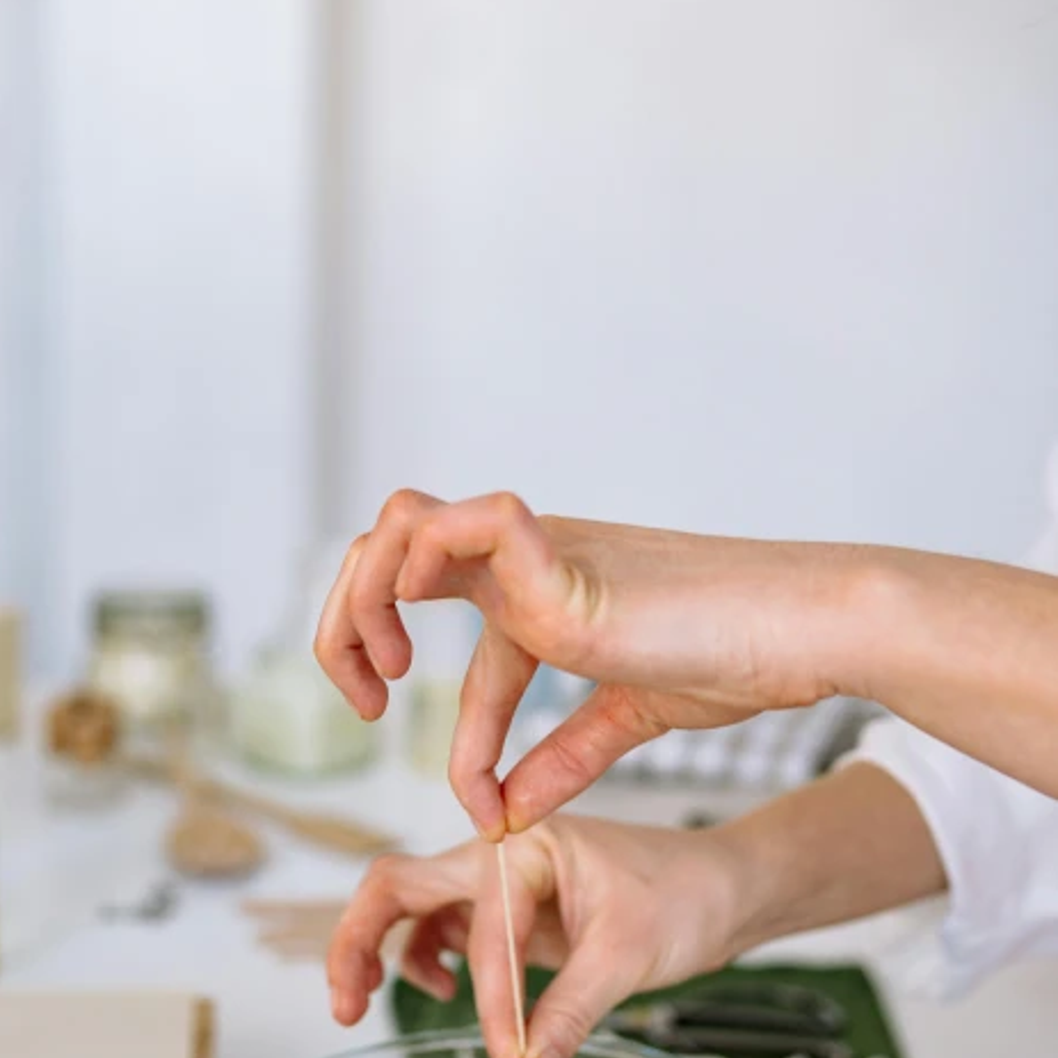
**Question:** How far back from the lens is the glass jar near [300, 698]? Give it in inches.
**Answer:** Approximately 68.7 inches

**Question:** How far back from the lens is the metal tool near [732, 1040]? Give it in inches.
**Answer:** Approximately 50.0 inches

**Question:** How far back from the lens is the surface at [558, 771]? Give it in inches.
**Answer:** Approximately 40.0 inches

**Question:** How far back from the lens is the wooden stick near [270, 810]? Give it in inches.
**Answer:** Approximately 65.5 inches

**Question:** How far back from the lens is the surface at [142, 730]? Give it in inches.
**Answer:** Approximately 72.4 inches

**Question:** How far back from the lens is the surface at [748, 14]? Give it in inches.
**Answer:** Approximately 54.5 inches

